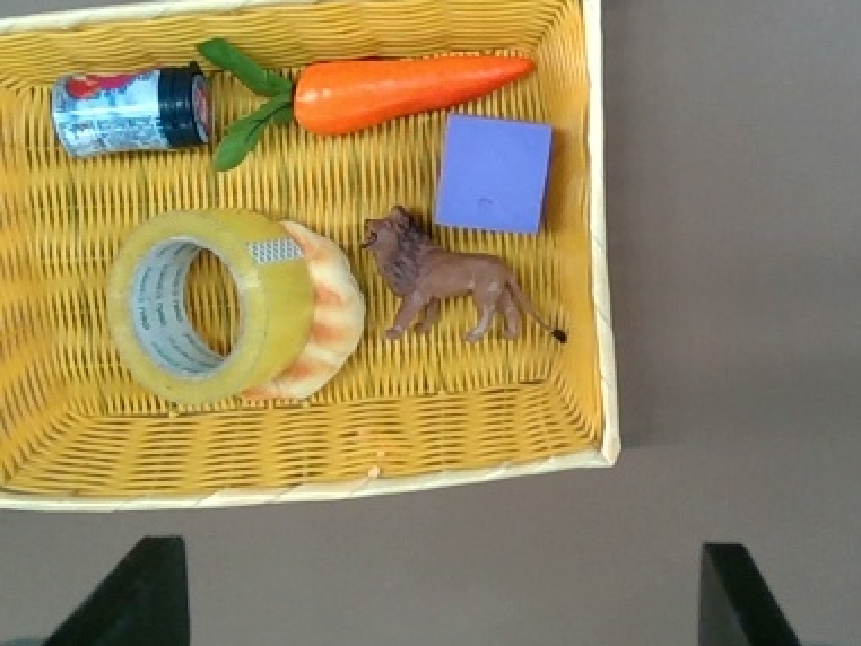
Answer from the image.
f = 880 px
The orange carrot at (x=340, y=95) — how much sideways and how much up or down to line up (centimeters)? left: 8.5 cm; up: 10.6 cm
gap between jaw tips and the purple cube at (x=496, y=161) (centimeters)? 34.6 cm
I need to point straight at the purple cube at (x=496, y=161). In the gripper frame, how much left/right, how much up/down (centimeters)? right: 0.6 cm; up: 6.8 cm
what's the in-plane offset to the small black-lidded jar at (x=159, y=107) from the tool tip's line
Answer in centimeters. left: 18.5 cm; up: 9.9 cm
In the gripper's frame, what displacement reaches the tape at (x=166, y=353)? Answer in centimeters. left: 18.9 cm; down: 4.5 cm; forward: 35.1 cm
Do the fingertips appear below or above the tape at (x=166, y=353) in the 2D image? below
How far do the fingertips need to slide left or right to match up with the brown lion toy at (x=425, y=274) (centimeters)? left: 3.6 cm
